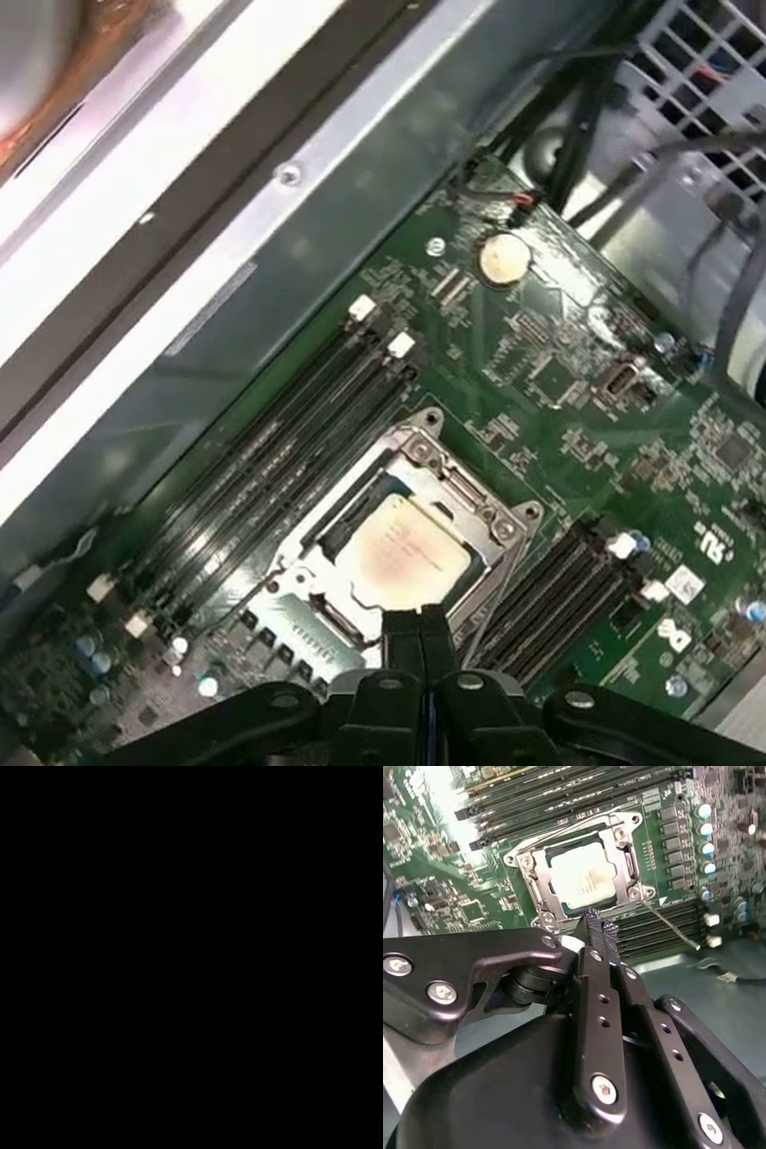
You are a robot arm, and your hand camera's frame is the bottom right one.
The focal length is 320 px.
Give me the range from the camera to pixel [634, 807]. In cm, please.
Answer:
Maybe 22cm.
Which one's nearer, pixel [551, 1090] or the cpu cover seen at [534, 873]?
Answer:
Pixel [551, 1090], by the look of it.
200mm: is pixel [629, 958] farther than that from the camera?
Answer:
yes
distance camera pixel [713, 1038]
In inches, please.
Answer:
Around 4in.
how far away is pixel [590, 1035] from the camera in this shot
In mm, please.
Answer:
Approximately 74mm.
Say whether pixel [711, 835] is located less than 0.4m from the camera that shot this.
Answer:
yes
